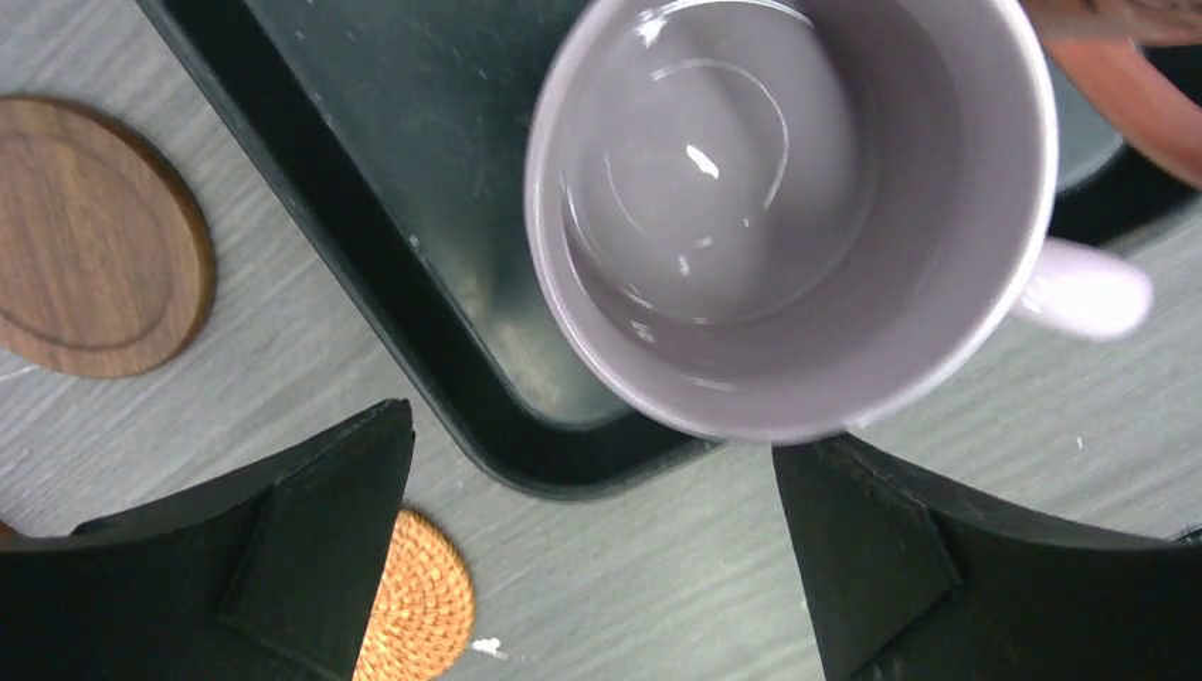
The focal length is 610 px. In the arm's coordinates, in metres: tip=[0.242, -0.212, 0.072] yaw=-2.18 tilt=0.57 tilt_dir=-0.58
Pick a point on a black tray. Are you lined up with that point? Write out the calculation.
Black tray: pixel (373, 92)
Going straight down, the gripper lands at: (595, 345)
Error right in the image: about -0.065 m
Error up in the image: about 0.079 m
Image right, in the arm's axes = (cos(yaw), sin(yaw)) = (cos(-2.18), sin(-2.18)) = (-0.572, -0.820)
Image up, in the arm's axes = (-sin(yaw), cos(yaw)) = (0.820, -0.572)
Move = error right * image right + error up * image up = -0.065 * (-0.572, -0.820) + 0.079 * (0.820, -0.572) = (0.102, 0.008) m
Goal = tip + move = (0.242, -0.212) + (0.102, 0.008) = (0.344, -0.204) m
Distance to move = sqrt(0.102^2 + 0.008^2) = 0.102 m
Lined up (within 0.02 m)? 0.102 >= 0.02, so no
